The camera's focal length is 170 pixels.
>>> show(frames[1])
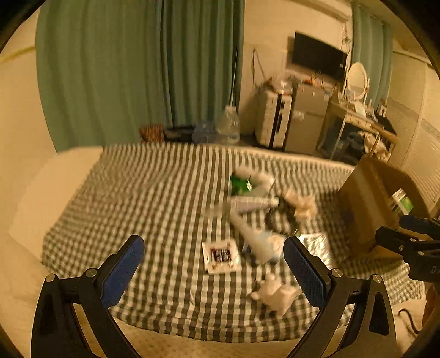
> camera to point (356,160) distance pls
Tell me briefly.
Along the camera's viewing axis, point (356,160) is 1.362 m out.
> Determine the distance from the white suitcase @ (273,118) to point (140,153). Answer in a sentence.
The direct distance between the white suitcase @ (273,118) and point (140,153) works out to 1.419 m.
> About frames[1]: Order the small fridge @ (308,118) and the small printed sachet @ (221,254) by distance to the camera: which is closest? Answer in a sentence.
Of the small printed sachet @ (221,254) and the small fridge @ (308,118), the one nearer the lens is the small printed sachet.
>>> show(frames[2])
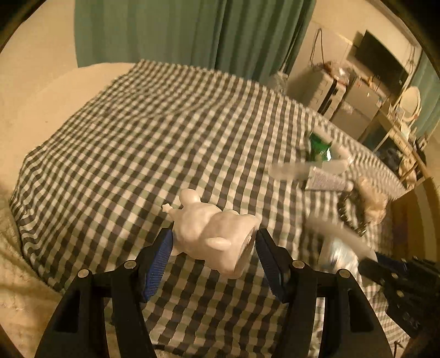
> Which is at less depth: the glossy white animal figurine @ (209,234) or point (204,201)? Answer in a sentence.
Depth-wise, of the glossy white animal figurine @ (209,234) and point (204,201), the nearer is the glossy white animal figurine @ (209,234).
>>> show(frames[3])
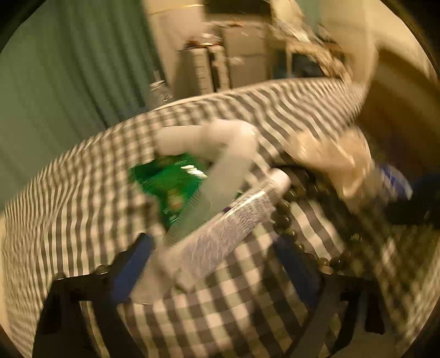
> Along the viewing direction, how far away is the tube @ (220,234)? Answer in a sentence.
The distance from the camera to the tube @ (220,234) is 0.098 m.
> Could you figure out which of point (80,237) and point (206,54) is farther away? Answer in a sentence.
Comparing point (80,237) with point (206,54), the object at greater depth is point (206,54).
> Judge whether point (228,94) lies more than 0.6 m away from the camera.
No
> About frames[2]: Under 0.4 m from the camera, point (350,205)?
Yes
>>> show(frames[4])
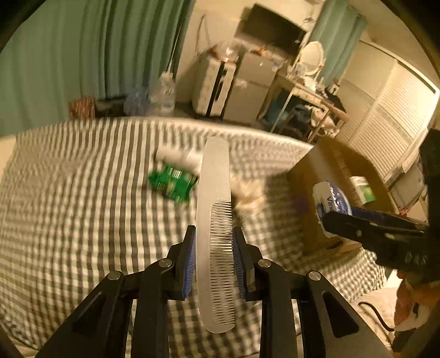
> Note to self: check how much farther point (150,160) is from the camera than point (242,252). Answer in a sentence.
With point (242,252) set to zero depth, point (150,160) sits at 0.229 m.
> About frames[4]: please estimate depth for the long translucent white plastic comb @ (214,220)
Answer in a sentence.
Relative to the camera, the long translucent white plastic comb @ (214,220) sits at a depth of 0.130 m.
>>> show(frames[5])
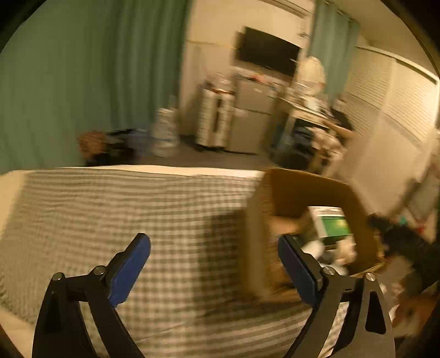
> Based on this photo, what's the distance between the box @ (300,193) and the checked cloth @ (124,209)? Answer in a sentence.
The actual distance between the box @ (300,193) and the checked cloth @ (124,209) is close to 0.410 m.
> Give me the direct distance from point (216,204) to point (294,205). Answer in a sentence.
A straight line from point (216,204) to point (294,205) would be 0.189 m long.
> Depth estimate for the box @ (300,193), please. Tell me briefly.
The box @ (300,193) lies at roughly 0.348 m from the camera.
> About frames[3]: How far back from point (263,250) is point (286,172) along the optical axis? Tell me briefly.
Relative to point (263,250), point (286,172) is further back by 0.022 m.
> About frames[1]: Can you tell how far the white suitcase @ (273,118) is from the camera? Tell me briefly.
The white suitcase @ (273,118) sits 1.491 m from the camera.
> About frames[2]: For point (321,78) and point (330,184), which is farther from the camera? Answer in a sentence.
Comparing point (330,184) and point (321,78), the more distant object is point (321,78).
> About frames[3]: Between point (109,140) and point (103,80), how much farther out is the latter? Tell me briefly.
Relative to point (109,140), point (103,80) is further back by 0.988 m.
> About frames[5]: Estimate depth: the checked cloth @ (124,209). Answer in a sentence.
Judging by eye, the checked cloth @ (124,209) is 0.361 m from the camera.
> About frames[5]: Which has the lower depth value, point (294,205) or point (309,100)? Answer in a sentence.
The nearer to the camera, of point (294,205) and point (309,100), is point (294,205).
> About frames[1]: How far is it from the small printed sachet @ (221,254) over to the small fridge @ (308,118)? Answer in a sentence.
Taking depth into account, the small printed sachet @ (221,254) and the small fridge @ (308,118) are 1.705 m apart.
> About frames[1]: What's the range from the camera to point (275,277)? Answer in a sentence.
Judging by eye, point (275,277) is 0.259 m from the camera.
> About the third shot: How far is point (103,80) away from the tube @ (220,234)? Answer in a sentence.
A string stretched from point (103,80) to the tube @ (220,234) would measure 1.935 m.
